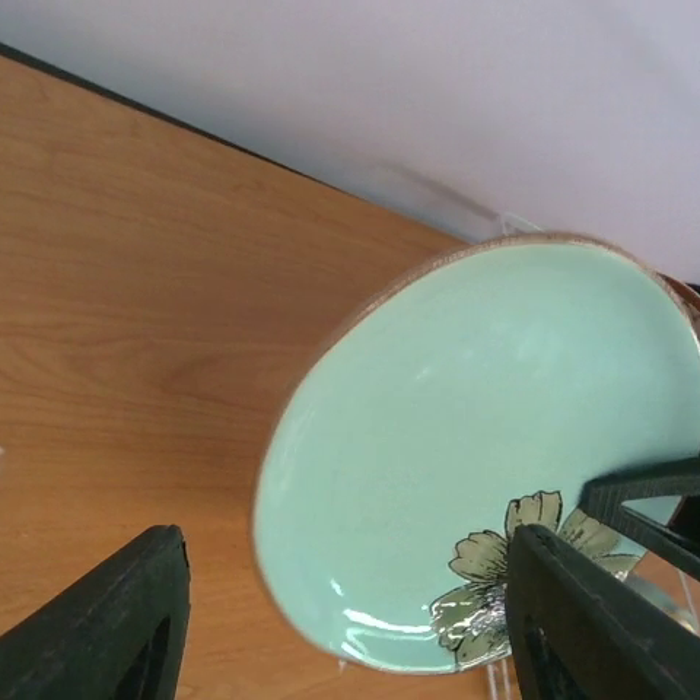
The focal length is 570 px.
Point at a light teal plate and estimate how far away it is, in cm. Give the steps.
Position in the image: (534, 365)
Edge pixels: (272, 594), (683, 313)
Apparent size = √((683 - 272)² + (594 - 313)²) = 498 px
Real size ≈ 18.6 cm
Distance from the camera = focal length × real size / apparent size = 570 × 18.6 / 498 = 21.3 cm
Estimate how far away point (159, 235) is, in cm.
38.3
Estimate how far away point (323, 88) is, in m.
0.443
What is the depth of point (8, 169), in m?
0.331
